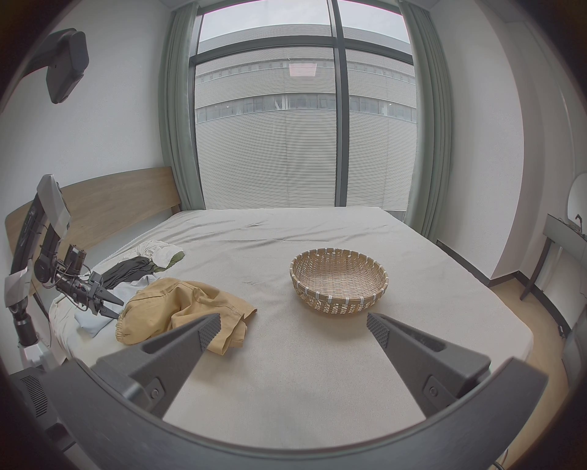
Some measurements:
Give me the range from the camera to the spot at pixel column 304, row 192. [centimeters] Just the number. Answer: 148.6
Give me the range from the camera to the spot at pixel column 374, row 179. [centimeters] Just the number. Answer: 130.9
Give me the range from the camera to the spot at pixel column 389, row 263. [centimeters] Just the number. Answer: 55.6
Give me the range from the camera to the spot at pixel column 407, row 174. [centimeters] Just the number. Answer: 125.1
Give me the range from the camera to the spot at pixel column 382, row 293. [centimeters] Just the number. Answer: 33.4
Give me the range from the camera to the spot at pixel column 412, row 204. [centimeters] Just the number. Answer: 125.5
